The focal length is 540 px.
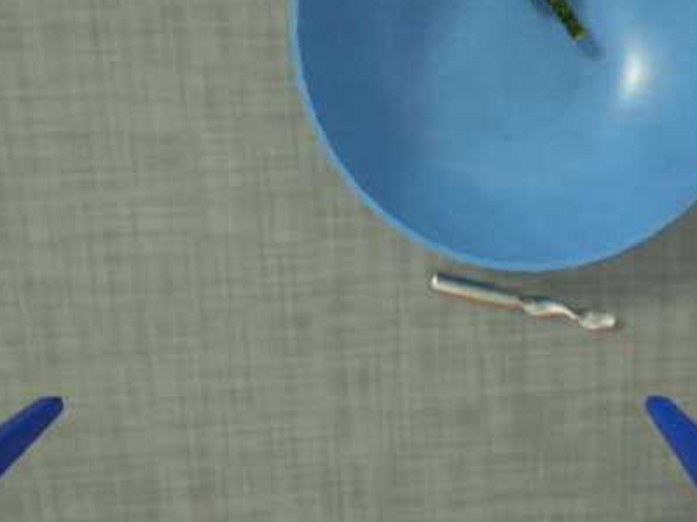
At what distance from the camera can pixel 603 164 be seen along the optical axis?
23.7cm

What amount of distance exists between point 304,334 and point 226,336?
0.126 ft

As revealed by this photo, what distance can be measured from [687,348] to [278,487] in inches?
8.79

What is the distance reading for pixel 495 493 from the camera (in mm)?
283

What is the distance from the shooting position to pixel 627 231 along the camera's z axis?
0.683 ft

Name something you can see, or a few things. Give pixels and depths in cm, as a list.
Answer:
- bowl [512,91]: 24.8 cm

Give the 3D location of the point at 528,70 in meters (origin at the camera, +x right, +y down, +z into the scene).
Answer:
(0.085, -0.089, 0.246)

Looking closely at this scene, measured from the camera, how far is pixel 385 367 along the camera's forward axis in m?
0.276

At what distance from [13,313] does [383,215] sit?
0.192 meters

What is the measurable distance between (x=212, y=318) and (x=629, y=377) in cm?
21.4

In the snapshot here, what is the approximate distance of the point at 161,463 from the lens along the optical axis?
28.9cm

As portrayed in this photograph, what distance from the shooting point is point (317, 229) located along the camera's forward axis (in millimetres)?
267

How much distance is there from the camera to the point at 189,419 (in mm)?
285

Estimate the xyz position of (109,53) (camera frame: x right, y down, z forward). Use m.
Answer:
(-0.108, -0.095, 0.260)

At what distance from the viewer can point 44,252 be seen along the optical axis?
276 mm
